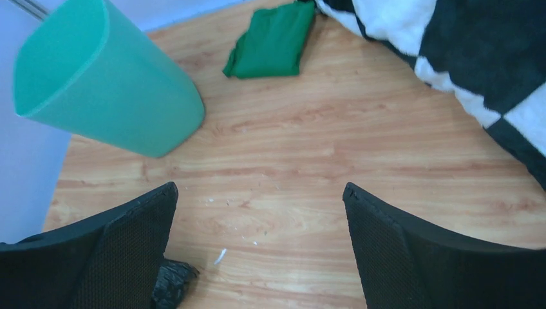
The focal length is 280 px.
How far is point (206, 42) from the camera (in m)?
0.690
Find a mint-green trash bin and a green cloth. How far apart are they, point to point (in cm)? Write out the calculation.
Mint-green trash bin: at (101, 87), depth ≈ 40.9 cm
Green cloth: at (266, 53), depth ≈ 55.0 cm
Offset across the image ≈ 26.3 cm
Depth offset = 55.0 - 40.9 = 14.1 cm
Total distance = sqrt(offset across the image^2 + depth offset^2) = sqrt(26.3^2 + 14.1^2) = 29.8 cm
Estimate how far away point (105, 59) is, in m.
0.388
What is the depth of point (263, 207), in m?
0.488
